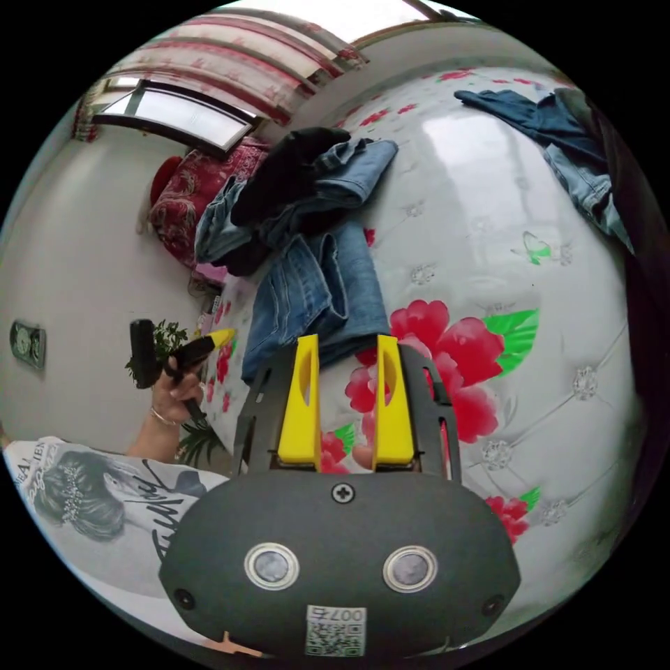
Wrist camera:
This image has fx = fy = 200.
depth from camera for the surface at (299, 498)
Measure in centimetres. Approximately 4.2 cm.
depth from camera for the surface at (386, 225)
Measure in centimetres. Approximately 27.3 cm.
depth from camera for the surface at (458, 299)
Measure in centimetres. Approximately 17.9 cm.
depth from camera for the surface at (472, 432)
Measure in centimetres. Approximately 14.1 cm.
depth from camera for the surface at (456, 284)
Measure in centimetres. Approximately 18.3 cm.
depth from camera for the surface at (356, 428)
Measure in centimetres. Approximately 22.2 cm.
